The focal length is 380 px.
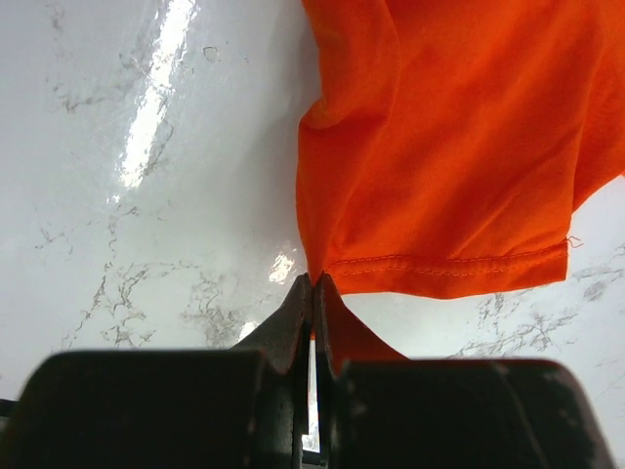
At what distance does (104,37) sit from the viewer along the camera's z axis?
121 millimetres

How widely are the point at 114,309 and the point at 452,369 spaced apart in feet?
0.559

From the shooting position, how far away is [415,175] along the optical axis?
0.157 metres

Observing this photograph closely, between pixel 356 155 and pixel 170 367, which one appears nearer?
pixel 170 367

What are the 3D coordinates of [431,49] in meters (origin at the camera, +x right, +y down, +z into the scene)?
(0.040, -0.066, 0.134)

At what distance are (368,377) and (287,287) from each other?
14.7 centimetres

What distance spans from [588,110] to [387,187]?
0.290ft

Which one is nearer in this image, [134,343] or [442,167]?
[442,167]

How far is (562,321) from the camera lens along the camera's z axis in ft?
0.718

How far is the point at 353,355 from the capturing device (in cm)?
7.4

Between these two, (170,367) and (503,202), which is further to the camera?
(503,202)

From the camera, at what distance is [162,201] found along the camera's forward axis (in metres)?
0.149

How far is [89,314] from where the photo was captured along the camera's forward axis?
0.549 ft

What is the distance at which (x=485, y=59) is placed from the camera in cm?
13.9

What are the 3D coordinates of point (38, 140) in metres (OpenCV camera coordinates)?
(-0.097, -0.033, 0.131)

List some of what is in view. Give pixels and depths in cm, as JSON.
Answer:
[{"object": "orange-red t-shirt", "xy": [460, 146], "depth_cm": 15.3}, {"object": "stitched hem", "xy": [450, 264], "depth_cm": 17.6}]

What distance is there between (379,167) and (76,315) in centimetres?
14.5

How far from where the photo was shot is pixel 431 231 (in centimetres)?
17.1
